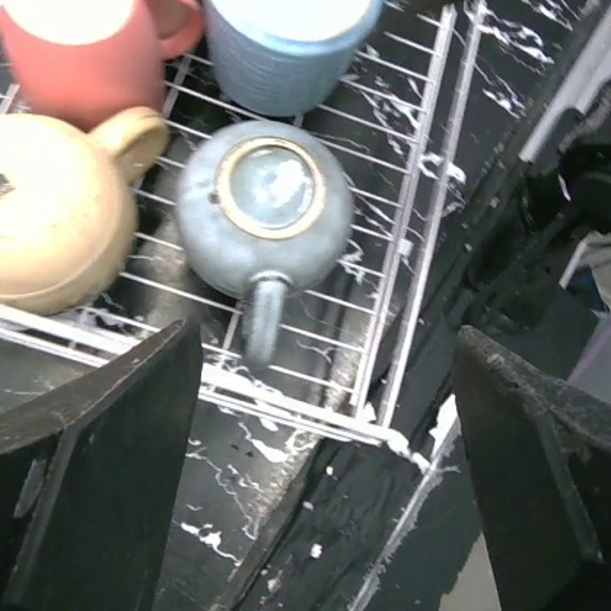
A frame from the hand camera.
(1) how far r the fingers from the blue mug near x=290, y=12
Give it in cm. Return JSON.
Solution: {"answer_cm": 22.5}
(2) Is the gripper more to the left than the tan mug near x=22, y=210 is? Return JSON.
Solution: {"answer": false}
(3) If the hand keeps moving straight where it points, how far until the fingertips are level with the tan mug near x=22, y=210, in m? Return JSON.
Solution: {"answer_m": 0.097}
